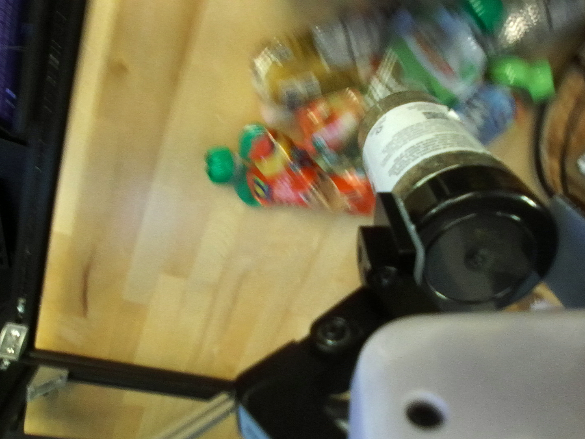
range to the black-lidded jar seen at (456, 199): 13.6 cm
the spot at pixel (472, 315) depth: 9.3 cm
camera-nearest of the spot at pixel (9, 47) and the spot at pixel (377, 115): the spot at pixel (377, 115)
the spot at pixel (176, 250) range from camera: 41.3 cm
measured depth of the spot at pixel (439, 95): 30.1 cm
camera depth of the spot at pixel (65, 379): 45.5 cm
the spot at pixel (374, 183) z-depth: 19.6 cm
